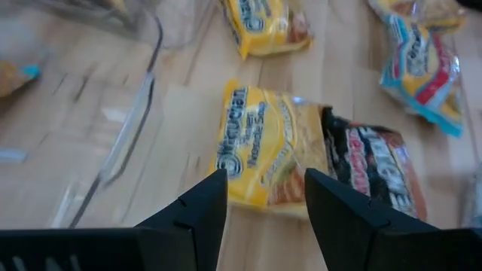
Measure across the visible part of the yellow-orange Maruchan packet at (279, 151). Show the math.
Real size ≈ 9.8 cm
Endpoints: (217, 139), (326, 160)
Size in pixels = √((326 − 217)² + (160 − 139)²) = 111 px
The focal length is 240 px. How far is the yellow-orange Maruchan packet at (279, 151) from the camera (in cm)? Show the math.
Depth = focal length × real size ÷ size in pixels = 240 × 9.8 ÷ 111 = 21.2 cm
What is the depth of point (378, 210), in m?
0.067
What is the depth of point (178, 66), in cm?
28.2
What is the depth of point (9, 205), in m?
0.199
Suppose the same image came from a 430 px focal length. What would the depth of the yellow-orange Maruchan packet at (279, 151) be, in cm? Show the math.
Depth = focal length × real size ÷ size in pixels = 430 × 9.8 ÷ 111 = 38.0 cm
